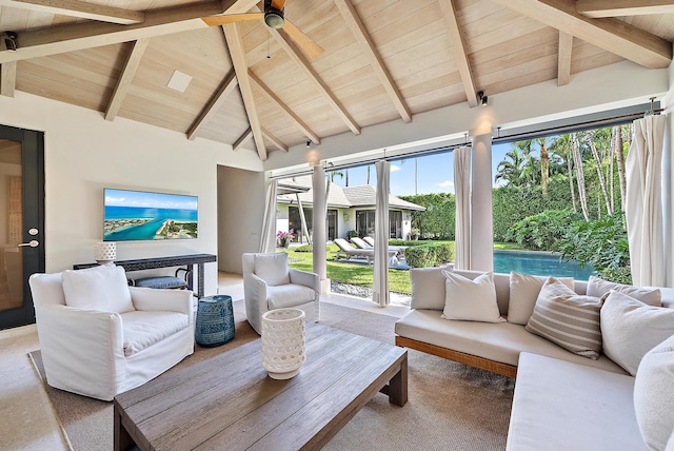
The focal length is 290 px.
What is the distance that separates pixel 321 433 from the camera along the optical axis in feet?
3.96

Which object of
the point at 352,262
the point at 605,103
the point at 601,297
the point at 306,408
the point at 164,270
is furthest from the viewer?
the point at 352,262

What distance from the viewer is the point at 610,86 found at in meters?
2.85

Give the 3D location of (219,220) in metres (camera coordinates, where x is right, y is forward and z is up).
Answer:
(-3.10, 7.60, 0.13)

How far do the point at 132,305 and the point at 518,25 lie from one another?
15.2 feet

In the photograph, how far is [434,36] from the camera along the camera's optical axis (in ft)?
10.0

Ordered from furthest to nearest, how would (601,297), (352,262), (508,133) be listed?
(352,262) > (508,133) > (601,297)

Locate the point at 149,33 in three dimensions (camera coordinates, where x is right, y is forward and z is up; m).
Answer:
(-1.84, 2.81, 1.88)

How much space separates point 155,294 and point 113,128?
2.87 m

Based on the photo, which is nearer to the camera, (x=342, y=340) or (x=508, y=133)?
(x=342, y=340)

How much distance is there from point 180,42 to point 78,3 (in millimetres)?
1317

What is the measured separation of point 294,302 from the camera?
11.3 feet

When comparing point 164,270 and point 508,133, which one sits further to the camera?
point 164,270

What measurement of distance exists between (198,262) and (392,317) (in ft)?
9.98

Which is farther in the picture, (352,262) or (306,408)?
(352,262)

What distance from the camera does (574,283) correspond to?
7.55 feet

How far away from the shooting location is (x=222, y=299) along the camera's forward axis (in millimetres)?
3111

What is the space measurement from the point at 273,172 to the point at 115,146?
2794mm

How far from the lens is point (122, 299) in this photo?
2.71m

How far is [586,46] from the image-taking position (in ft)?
9.12

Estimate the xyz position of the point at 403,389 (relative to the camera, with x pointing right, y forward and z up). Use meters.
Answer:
(0.47, 2.01, -1.14)

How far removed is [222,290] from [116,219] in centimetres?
217

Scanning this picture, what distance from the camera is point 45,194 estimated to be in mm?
3580
